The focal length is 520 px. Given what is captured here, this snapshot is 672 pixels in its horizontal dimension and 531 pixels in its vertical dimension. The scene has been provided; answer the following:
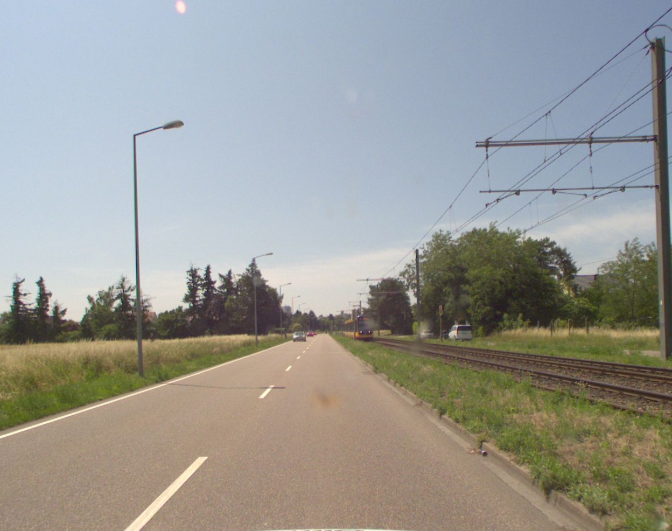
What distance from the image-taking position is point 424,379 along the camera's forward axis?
1320cm

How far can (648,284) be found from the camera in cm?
5795

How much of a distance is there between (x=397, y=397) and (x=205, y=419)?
15.5ft

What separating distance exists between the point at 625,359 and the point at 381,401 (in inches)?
472

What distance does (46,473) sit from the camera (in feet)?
17.7

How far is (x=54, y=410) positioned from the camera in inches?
395

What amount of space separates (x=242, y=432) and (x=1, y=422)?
14.1 feet

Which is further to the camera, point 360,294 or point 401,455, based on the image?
point 360,294

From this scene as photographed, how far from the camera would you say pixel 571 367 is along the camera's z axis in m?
17.9

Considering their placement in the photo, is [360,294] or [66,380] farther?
[360,294]

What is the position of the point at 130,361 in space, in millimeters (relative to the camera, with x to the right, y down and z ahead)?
(-7703, 3531, 18961)

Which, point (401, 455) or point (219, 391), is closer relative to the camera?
point (401, 455)

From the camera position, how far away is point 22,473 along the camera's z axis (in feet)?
17.8

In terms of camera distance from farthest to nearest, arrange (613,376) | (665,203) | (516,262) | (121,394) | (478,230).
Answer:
(478,230) → (516,262) → (665,203) → (613,376) → (121,394)

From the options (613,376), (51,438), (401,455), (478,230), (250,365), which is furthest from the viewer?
(478,230)

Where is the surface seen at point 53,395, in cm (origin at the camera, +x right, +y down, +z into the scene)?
(-672, 303, 1186)

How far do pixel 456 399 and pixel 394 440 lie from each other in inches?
95.1

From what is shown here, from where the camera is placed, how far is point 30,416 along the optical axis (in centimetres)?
925

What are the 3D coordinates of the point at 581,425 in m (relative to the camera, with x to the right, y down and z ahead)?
(2.90, 1.88, 6.12)

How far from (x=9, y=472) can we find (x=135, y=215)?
43.6 feet

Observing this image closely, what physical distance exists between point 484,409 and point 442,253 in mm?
63963

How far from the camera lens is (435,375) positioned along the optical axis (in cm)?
1335

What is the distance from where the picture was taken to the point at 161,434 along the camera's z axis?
25.4 ft
